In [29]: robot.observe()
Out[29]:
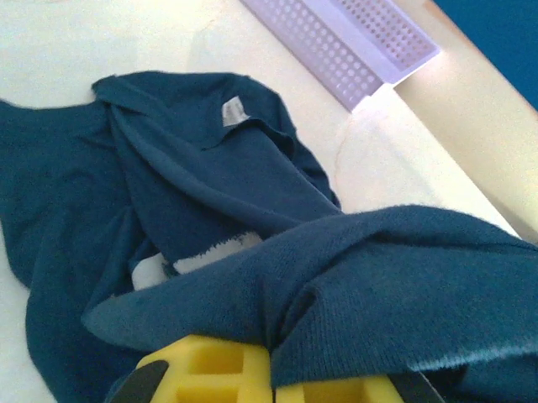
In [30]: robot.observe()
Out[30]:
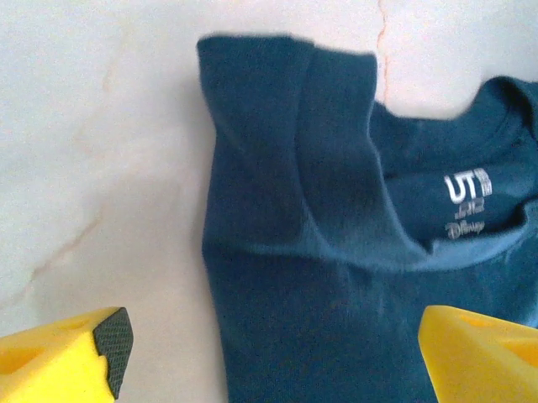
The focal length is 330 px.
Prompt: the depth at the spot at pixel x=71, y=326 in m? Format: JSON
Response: {"estimate_m": 0.079}

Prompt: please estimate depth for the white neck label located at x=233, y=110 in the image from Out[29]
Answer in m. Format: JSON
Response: {"estimate_m": 0.425}

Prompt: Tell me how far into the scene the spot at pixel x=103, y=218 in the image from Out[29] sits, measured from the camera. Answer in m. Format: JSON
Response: {"estimate_m": 0.290}

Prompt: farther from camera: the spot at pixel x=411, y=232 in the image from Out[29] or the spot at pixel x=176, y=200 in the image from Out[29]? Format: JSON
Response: {"estimate": "spot at pixel x=176, y=200 in the image from Out[29]"}

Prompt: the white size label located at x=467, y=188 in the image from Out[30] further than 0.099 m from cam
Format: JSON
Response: {"estimate": true}

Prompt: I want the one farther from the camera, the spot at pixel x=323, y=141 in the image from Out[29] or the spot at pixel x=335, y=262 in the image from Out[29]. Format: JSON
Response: {"estimate": "spot at pixel x=323, y=141 in the image from Out[29]"}

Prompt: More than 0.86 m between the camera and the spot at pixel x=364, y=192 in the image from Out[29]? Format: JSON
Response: {"estimate": false}

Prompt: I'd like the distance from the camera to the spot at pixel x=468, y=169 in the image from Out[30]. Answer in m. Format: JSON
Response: {"estimate_m": 0.145}

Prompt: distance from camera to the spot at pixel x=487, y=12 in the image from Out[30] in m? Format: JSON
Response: {"estimate_m": 0.190}

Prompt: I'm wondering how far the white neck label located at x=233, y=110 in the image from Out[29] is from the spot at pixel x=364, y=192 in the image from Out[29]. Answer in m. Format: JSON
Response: {"estimate_m": 0.213}

